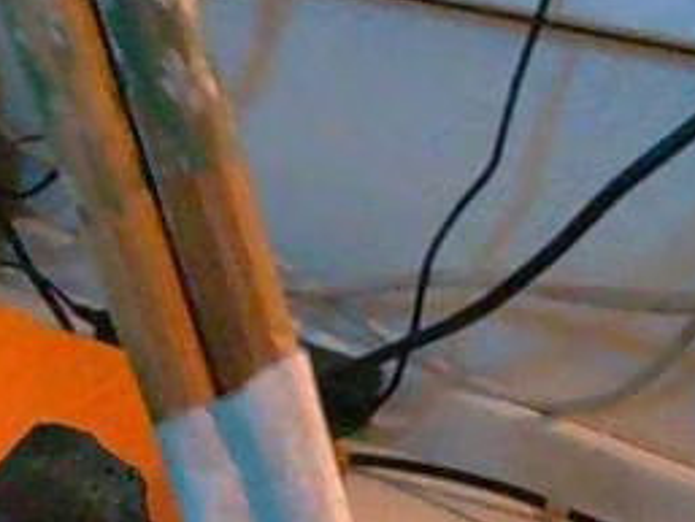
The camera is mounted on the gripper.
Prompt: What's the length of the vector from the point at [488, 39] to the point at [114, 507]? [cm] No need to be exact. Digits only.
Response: 40

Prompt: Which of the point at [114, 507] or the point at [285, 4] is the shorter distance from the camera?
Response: point at [114, 507]

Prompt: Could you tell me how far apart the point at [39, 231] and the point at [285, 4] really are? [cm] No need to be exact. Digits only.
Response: 20

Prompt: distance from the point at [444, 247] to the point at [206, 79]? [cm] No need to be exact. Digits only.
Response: 41

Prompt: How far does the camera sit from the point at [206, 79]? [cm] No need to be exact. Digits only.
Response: 7

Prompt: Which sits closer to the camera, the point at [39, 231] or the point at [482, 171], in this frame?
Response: point at [482, 171]

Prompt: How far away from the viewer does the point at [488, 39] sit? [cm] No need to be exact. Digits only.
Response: 47

